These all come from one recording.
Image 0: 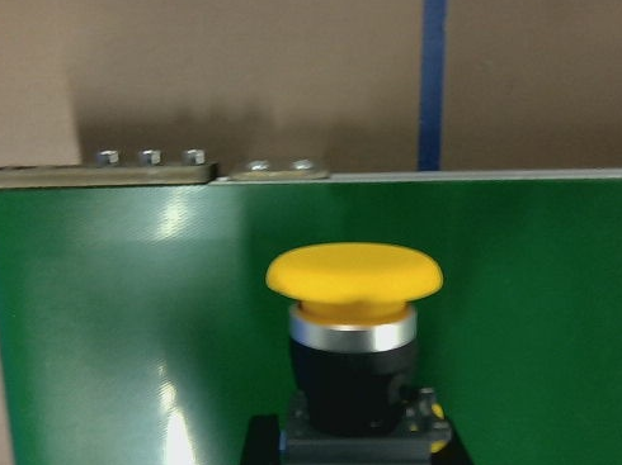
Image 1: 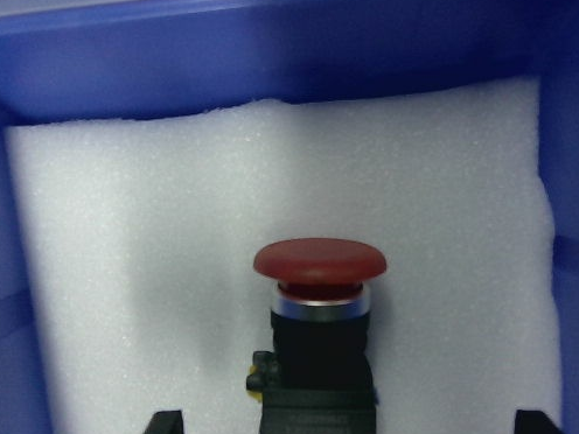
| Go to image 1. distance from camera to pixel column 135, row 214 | 180 mm |
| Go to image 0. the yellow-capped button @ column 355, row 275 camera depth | 139 mm |
